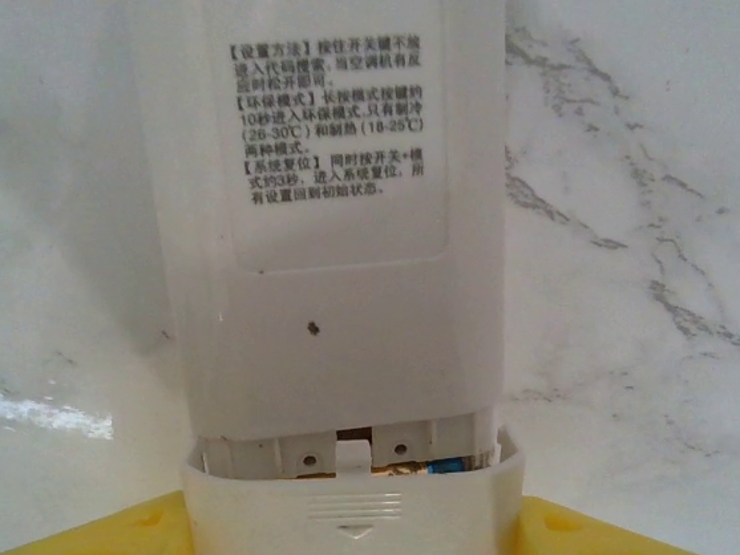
Operator: For the TCP to reach the remote located at [339, 266], what translation is needed in the TCP frame?
Robot: 0.1 inches to the left / 1.9 inches up / 0.0 inches forward
